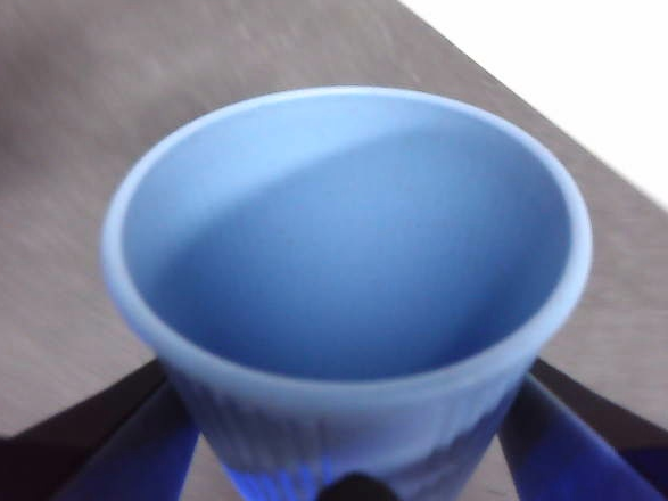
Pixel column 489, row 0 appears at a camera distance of 24.8 in.
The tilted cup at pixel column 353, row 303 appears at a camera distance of 5.5 in.
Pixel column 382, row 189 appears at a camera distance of 4.8 in.
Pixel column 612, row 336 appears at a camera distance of 21.3 in.
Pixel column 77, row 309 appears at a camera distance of 12.3 in.
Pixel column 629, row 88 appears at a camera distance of 25.0 in.
